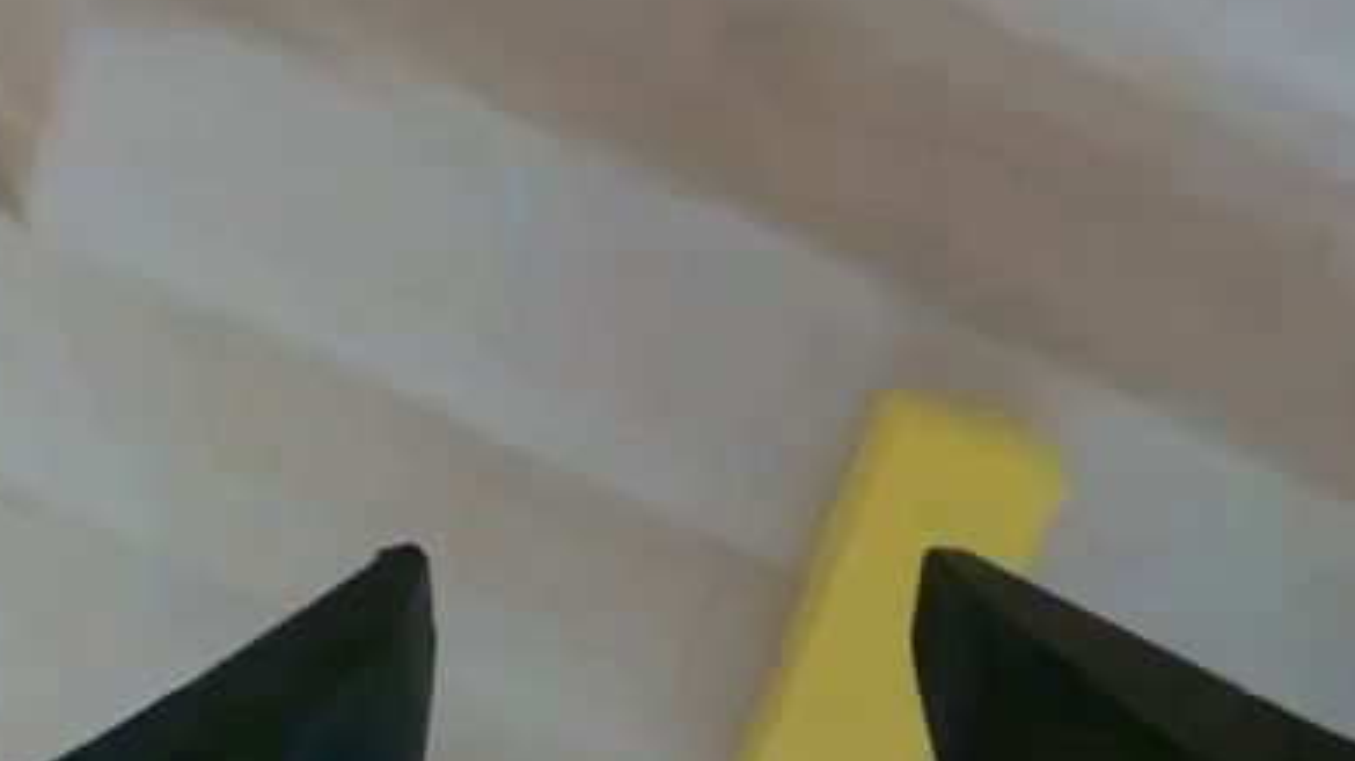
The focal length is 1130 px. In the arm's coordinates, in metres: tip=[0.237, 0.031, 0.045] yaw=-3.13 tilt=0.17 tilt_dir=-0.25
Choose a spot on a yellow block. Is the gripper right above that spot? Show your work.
Yellow block: pixel (950, 477)
Going straight down, the gripper lands at: (708, 412)
Error right in the image ≈ 0.033 m
Error up in the image ≈ -0.004 m
Image right, in the arm's axes = (cos(yaw), sin(yaw)) = (cos(-3.13), sin(-3.13)) = (-1.000, -0.012)
Image up, in the arm's axes = (-sin(yaw), cos(yaw)) = (0.012, -1.000)
Move = error right · image right + error up · image up = 0.033 · (-1.000, -0.012) + (-0.004) · (0.012, -1.000) = (-0.033, 0.004) m
Goal = tip + move = (0.237, 0.031) + (-0.033, 0.004) = (0.204, 0.035) m
Length of the move = √((-0.033)² + 0.004²) = 0.033 m
Lined up (within 0.02 m)? 0.033 ≥ 0.02, so no
